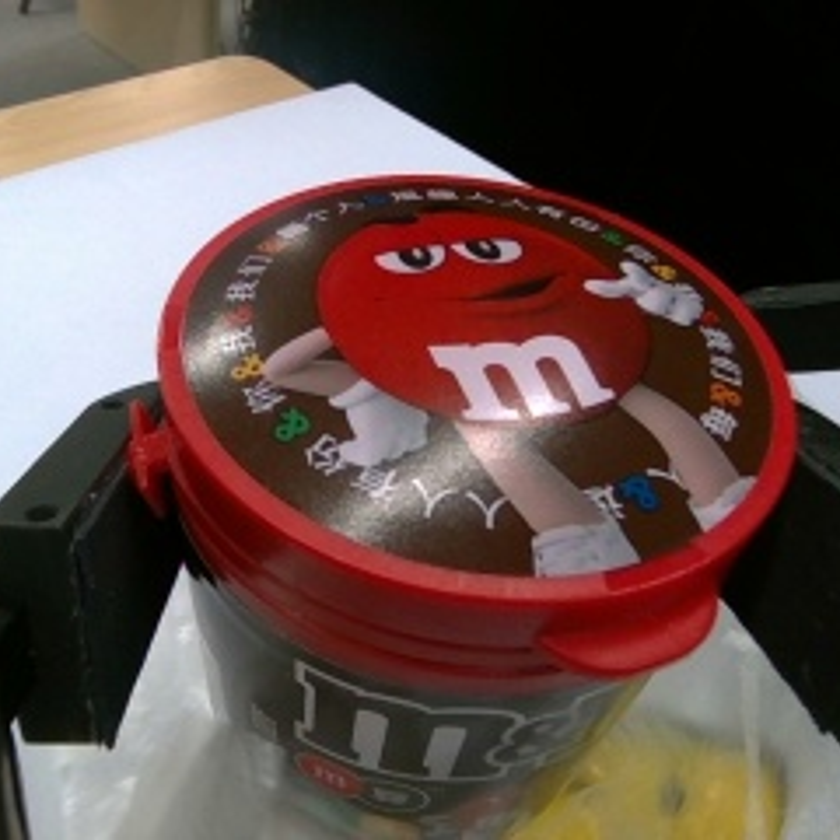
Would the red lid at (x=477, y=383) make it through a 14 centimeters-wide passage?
Yep.
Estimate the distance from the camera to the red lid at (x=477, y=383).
Roughly 7.8 centimeters.
